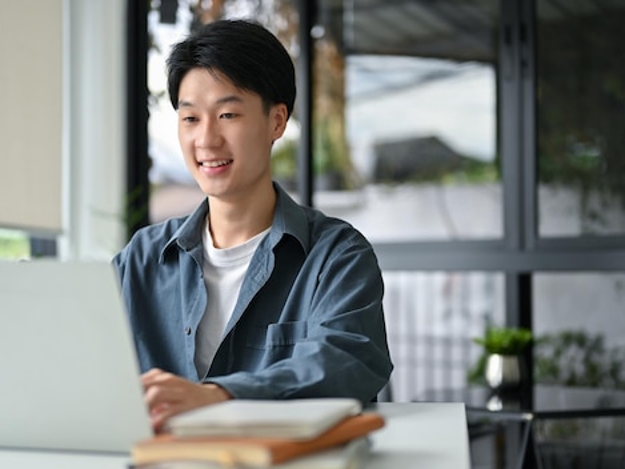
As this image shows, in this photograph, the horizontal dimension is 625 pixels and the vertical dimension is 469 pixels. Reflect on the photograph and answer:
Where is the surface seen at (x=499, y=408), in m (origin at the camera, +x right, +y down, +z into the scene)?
(0.50, 0.47, 3.04)

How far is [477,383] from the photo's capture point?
4.68 m

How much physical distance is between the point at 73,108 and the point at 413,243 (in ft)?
4.87

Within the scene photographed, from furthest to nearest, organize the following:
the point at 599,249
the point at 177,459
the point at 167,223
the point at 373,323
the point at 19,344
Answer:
the point at 599,249
the point at 167,223
the point at 373,323
the point at 19,344
the point at 177,459

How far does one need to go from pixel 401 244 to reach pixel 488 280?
0.91 m

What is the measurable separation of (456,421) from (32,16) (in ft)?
10.2

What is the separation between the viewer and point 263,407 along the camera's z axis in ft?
3.79

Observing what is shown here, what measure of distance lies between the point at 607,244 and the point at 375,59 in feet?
4.58

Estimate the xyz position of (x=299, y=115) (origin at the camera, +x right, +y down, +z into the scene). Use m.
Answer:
(-0.06, -0.50, 4.71)

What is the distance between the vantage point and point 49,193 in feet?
13.9

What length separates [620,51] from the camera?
3.80 m

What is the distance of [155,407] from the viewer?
1322 mm

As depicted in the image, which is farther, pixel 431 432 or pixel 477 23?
pixel 477 23

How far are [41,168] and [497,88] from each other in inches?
67.8

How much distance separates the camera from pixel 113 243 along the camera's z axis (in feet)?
15.0

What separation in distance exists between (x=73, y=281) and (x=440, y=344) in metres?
4.28

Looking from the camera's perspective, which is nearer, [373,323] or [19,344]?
[19,344]

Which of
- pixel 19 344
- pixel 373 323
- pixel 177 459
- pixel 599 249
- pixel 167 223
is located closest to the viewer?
pixel 177 459

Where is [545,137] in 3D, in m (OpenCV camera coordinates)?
(0.82, -0.34, 3.98)

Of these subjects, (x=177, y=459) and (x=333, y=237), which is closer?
(x=177, y=459)

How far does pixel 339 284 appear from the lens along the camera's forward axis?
1755 mm

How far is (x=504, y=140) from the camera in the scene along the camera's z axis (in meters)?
4.08

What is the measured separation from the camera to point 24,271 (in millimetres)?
1231
